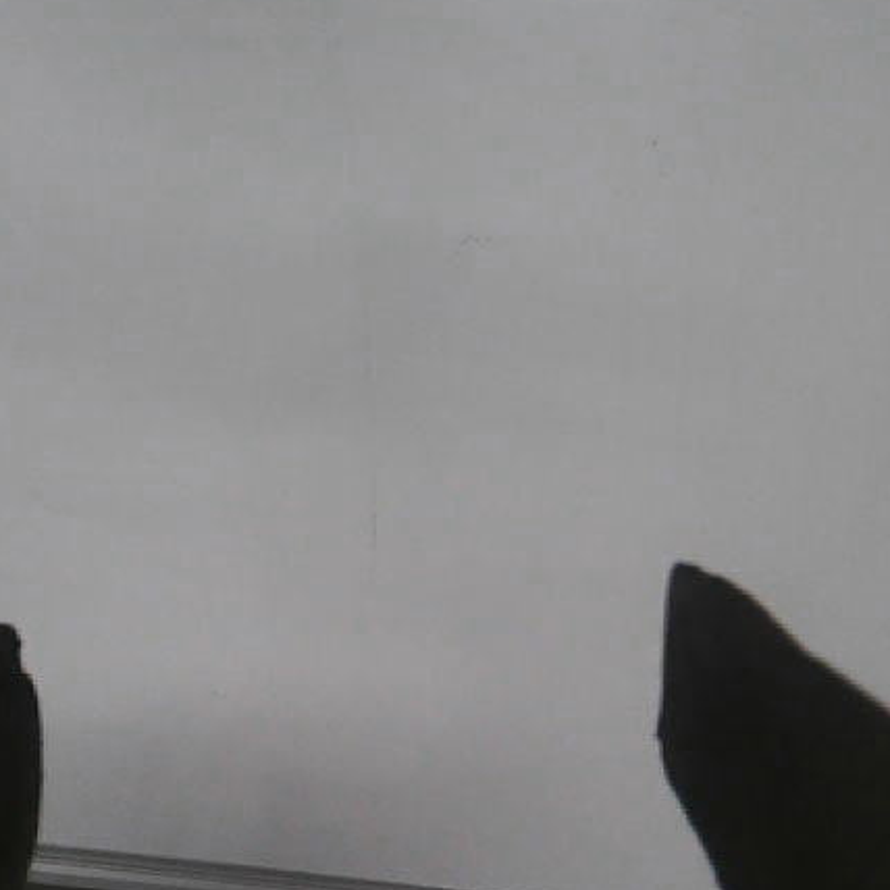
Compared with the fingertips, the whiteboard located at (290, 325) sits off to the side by 18mm left.
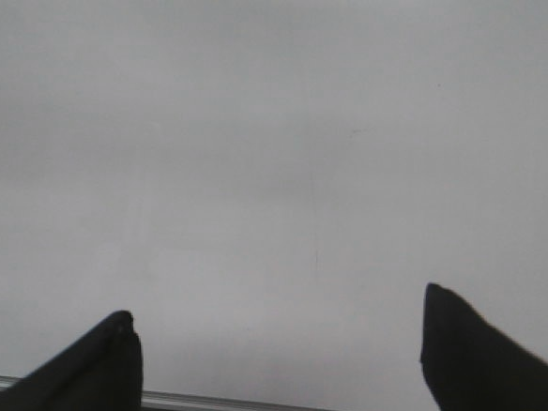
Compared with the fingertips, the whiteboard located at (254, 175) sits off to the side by 19mm left.
